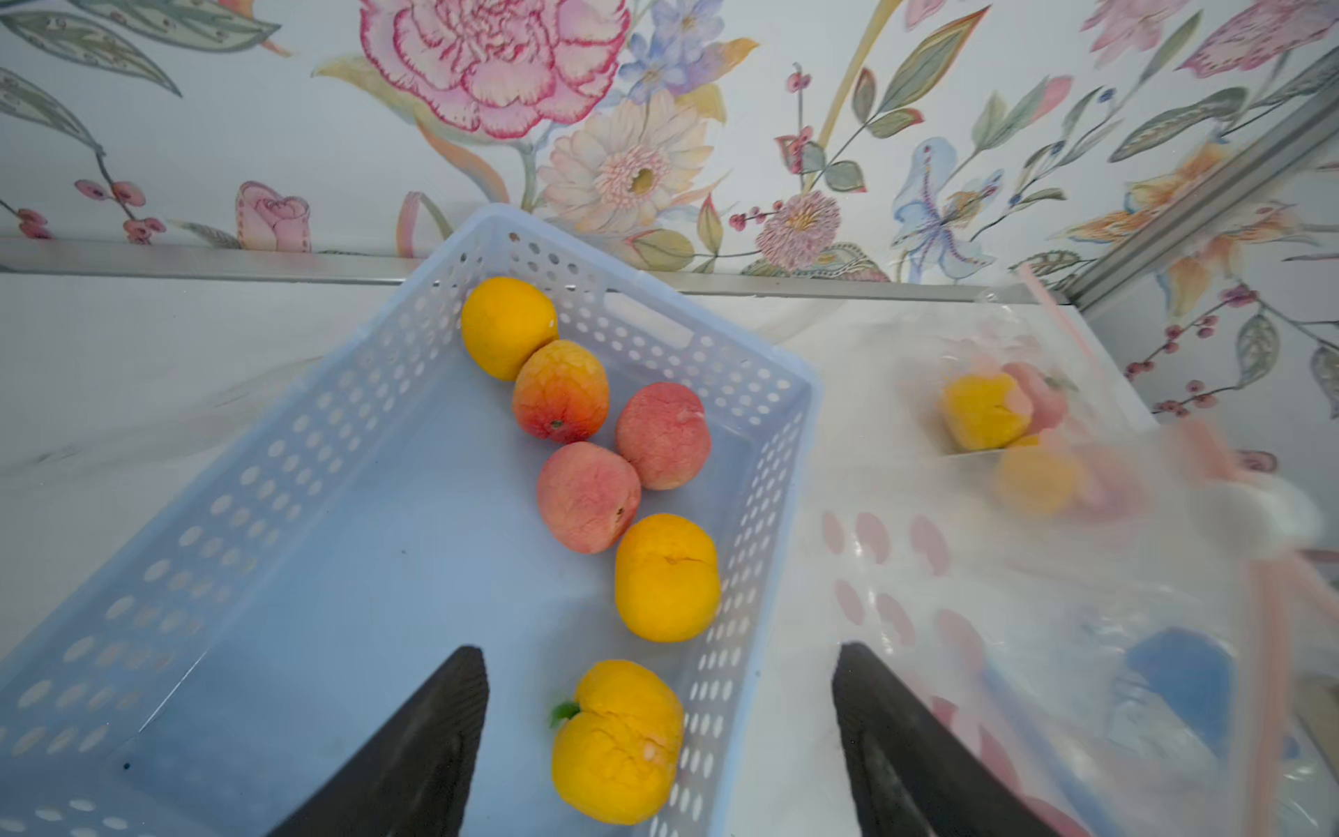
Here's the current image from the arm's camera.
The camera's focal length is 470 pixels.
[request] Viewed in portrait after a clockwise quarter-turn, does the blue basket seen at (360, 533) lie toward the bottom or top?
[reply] top
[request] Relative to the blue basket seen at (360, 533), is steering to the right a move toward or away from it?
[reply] away from
